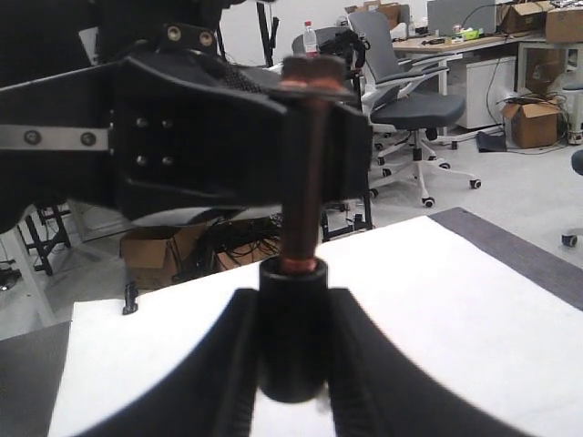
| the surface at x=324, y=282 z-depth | 107 mm |
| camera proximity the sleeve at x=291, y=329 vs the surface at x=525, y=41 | The sleeve at x=291, y=329 |
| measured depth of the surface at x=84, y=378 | 545 mm |
